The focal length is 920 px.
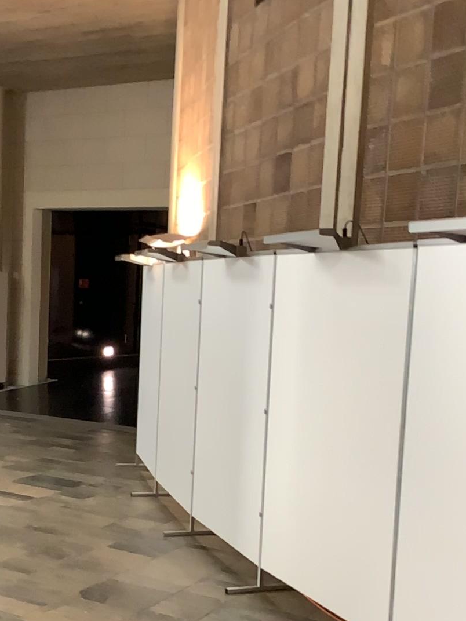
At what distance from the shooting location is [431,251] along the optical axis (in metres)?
4.02

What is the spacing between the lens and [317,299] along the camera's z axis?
4794 millimetres

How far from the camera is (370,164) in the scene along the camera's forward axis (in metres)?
4.88

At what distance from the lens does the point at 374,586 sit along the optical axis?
4262 millimetres

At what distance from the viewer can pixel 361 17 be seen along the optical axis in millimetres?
4982

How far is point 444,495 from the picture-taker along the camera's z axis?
3.87m

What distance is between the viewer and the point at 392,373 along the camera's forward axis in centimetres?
418

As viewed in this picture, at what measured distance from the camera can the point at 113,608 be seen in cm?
471

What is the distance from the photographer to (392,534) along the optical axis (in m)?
4.15
